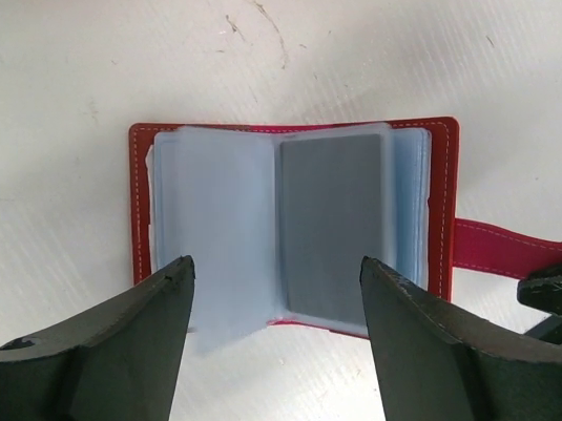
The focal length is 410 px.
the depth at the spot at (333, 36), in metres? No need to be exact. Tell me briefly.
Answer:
The spot at (333, 36) appears at a camera distance of 0.21m.
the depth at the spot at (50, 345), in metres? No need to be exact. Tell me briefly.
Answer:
The spot at (50, 345) appears at a camera distance of 0.07m.
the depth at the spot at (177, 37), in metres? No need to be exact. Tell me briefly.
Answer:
The spot at (177, 37) appears at a camera distance of 0.20m.
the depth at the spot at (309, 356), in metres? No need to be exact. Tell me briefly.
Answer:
The spot at (309, 356) appears at a camera distance of 0.22m.
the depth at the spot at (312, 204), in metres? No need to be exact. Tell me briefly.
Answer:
The spot at (312, 204) appears at a camera distance of 0.20m.
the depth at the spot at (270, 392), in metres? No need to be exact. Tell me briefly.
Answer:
The spot at (270, 392) appears at a camera distance of 0.22m.
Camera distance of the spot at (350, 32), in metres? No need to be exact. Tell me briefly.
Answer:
In this image, the depth of the spot at (350, 32) is roughly 0.21m.
